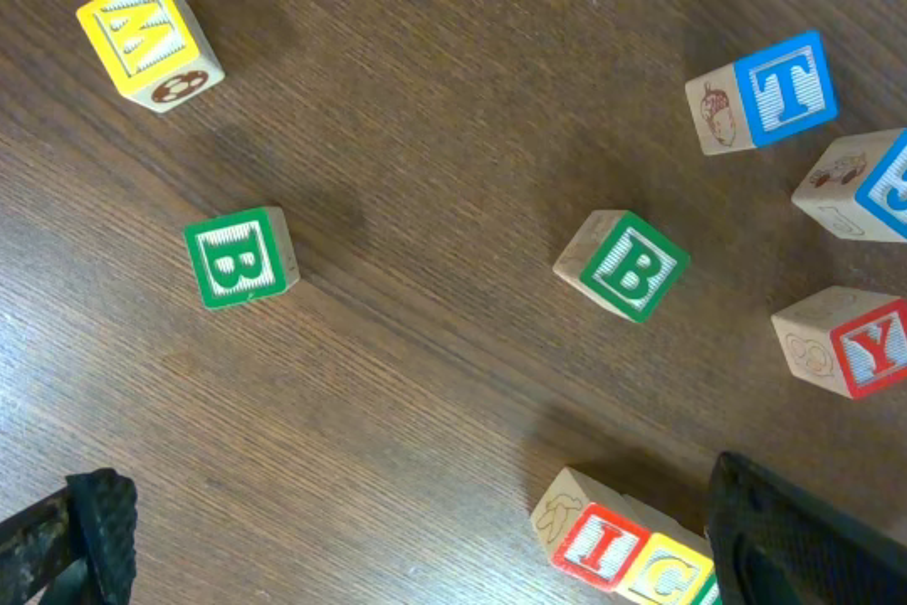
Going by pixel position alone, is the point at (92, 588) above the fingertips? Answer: Nope.
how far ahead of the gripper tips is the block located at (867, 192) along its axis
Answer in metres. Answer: 0.118 m.
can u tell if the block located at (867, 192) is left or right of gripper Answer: Right.
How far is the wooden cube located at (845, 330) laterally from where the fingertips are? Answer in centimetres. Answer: Right 16.4 cm.
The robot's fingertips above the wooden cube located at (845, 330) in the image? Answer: Nope.
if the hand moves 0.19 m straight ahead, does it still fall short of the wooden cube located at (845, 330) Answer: Nope.
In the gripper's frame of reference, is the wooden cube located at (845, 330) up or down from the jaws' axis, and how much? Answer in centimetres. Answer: Down 2.4 cm.
